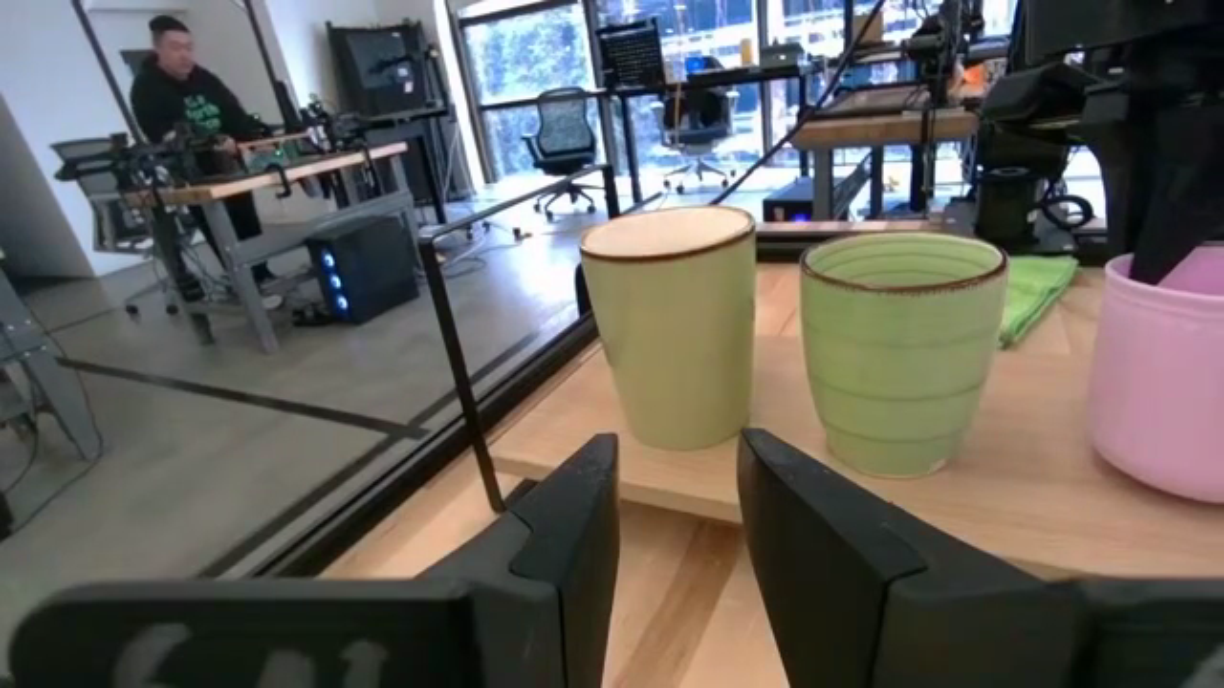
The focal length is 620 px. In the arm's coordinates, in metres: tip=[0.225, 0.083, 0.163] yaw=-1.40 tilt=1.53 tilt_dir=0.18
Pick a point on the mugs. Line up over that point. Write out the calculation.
Mugs: pixel (899, 344)
Going straight down, the gripper lands: below the picture
Offset right in the picture ≈ 0.103 m
Offset up in the picture ≈ 0.149 m
Picture right, in the arm's axes = (cos(yaw), sin(yaw)) = (cos(-1.40), sin(-1.40)) = (0.170, -0.985)
Picture up, in the arm's axes = (-sin(yaw), cos(yaw)) = (0.985, 0.170)
Move = offset right * picture right + offset up * picture up = 0.103 * (0.170, -0.985) + 0.149 * (0.985, 0.170) = (0.164, -0.076) m
New position = tip + move = (0.225, 0.083) + (0.164, -0.076) = (0.389, 0.007) m
Distance to move = sqrt(0.164^2 + (-0.076)^2) = 0.181 m
Lined up before the move (within 0.02 m)? 0.181 >= 0.02, so no
